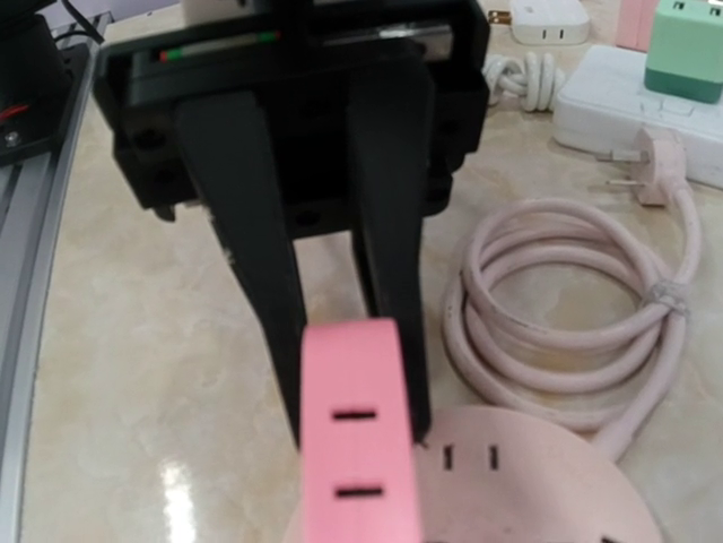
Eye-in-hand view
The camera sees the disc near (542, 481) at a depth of 0.145m.
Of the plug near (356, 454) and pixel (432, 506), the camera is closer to the plug near (356, 454).
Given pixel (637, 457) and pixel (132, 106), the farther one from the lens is pixel (637, 457).
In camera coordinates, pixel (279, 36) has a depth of 0.130m.
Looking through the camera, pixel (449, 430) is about 0.162m away.
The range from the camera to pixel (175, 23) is 0.533m.
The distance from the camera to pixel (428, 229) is 0.266m.
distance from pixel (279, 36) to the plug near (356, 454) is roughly 0.096m
